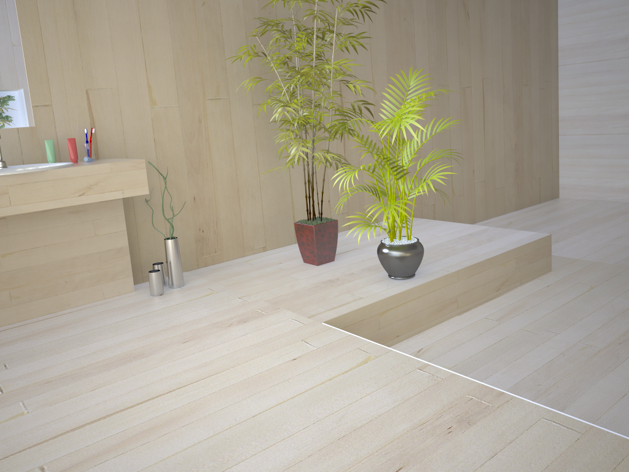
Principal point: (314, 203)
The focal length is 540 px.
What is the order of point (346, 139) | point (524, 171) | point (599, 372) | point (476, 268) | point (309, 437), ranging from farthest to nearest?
1. point (524, 171)
2. point (346, 139)
3. point (476, 268)
4. point (599, 372)
5. point (309, 437)

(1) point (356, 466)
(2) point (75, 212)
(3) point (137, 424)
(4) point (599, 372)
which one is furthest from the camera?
(2) point (75, 212)

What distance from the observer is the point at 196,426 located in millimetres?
1687

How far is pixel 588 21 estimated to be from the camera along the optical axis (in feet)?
19.6

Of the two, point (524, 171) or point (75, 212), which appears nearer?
point (75, 212)

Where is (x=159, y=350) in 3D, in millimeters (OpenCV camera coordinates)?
(-652, 619, 2287)

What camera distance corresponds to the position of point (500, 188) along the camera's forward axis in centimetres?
573

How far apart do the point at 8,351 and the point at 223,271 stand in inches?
51.5

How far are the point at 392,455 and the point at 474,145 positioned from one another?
4.33 metres

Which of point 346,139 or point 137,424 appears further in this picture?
point 346,139

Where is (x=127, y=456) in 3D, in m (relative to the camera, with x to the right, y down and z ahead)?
(-0.54, 0.73, 1.56)

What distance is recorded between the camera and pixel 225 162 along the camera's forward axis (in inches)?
143

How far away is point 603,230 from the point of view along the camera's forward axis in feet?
15.8

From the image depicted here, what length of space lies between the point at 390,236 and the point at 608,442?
1.64m

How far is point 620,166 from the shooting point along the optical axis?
596cm

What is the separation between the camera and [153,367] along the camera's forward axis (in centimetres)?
213

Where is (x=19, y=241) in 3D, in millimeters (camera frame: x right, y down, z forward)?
(-1495, 192, 2754)

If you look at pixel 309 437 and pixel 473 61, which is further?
pixel 473 61

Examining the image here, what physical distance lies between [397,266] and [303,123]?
1057 millimetres

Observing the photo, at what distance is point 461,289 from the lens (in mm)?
3114

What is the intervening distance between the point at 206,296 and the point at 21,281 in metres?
0.93

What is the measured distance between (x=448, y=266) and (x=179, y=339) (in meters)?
1.59

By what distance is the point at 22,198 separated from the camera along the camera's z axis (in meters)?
2.39
